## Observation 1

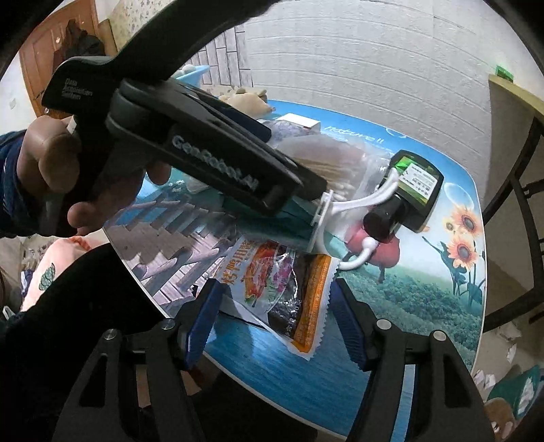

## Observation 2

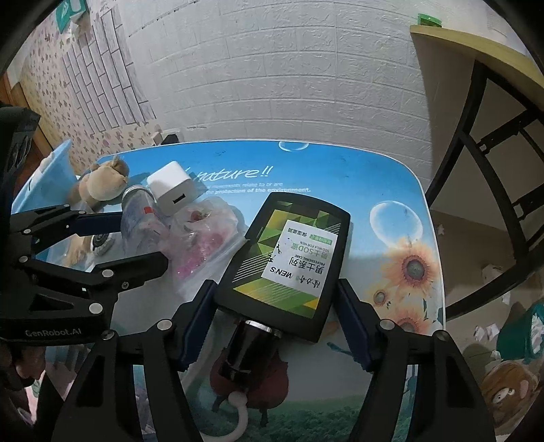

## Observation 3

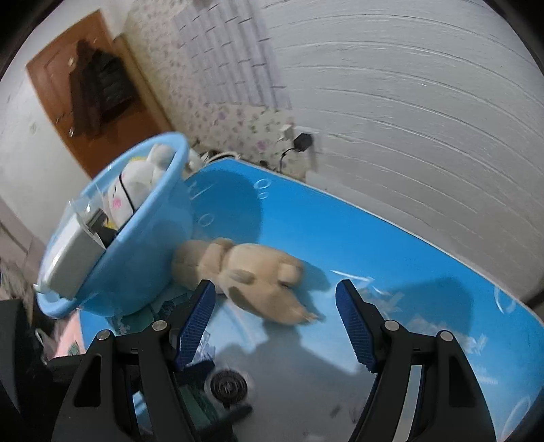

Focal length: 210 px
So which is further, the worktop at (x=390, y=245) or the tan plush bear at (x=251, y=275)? worktop
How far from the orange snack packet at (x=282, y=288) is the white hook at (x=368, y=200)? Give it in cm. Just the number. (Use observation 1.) 8.3
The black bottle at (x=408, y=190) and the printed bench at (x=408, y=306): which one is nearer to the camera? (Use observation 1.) printed bench
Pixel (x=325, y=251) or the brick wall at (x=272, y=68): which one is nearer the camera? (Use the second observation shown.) pixel (x=325, y=251)
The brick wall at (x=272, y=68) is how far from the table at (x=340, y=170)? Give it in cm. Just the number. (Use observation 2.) 45.7
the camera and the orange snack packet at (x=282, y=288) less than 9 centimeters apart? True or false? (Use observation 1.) False
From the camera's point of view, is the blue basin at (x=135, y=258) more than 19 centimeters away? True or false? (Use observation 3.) False
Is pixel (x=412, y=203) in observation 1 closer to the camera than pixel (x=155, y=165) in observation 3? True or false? True
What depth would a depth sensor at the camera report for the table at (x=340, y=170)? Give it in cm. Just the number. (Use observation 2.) 18.6
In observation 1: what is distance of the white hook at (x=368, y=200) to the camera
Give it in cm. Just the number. 13.3
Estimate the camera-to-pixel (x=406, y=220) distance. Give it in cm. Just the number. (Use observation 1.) 14.2
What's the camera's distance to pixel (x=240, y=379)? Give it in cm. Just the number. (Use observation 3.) 12.8
